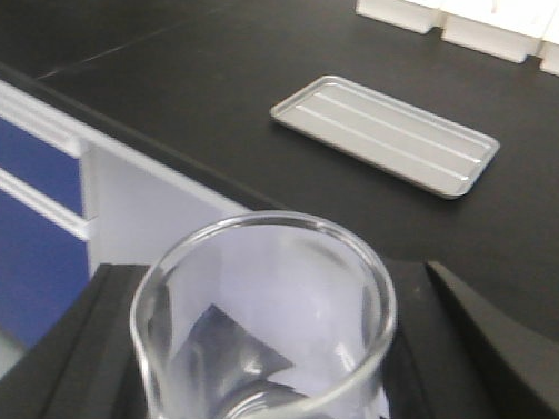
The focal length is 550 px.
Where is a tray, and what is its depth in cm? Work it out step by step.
Pixel: (410, 142)
Edges: (298, 91), (480, 173)
Apparent size = √((480 − 298)² + (173 − 91)²) = 200 px
Real size ≈ 23.8 cm
Depth = focal length × real size / apparent size = 550 × 23.8 / 200 = 65.5 cm
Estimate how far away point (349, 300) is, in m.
0.116
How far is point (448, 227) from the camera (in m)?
0.518
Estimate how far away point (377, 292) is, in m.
0.104
